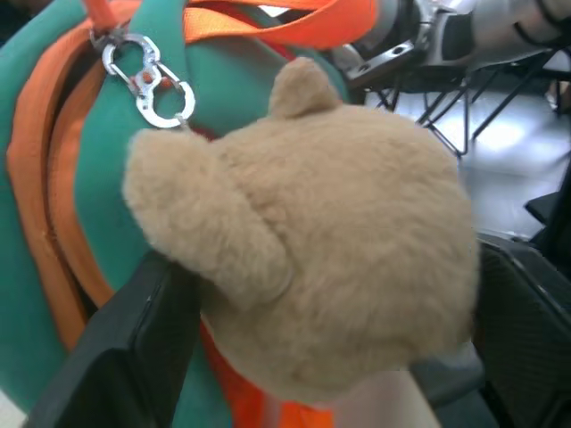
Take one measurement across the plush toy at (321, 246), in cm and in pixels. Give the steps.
Actual size ≈ 6.5 cm
Edge pixels: (262, 119), (379, 370)
Size in the image = √((379 - 262)² + (370 - 119)²) = 277 px
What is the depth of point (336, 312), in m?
0.068
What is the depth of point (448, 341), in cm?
7.3
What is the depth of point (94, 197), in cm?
9.4
